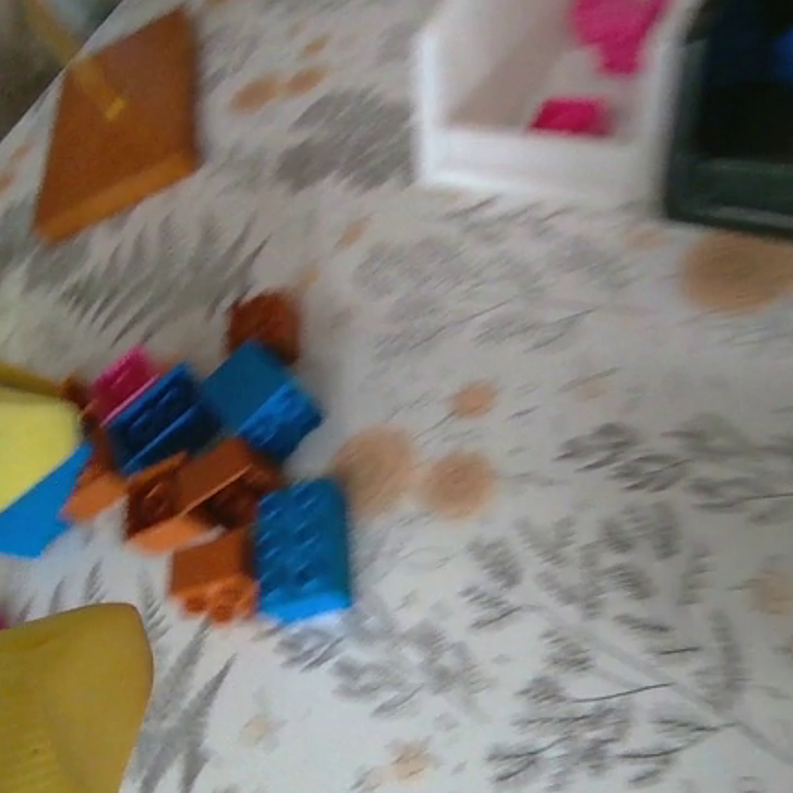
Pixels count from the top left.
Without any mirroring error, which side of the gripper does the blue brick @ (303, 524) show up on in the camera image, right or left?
left
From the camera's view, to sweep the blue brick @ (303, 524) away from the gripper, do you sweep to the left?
yes
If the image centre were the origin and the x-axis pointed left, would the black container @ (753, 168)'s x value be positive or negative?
negative
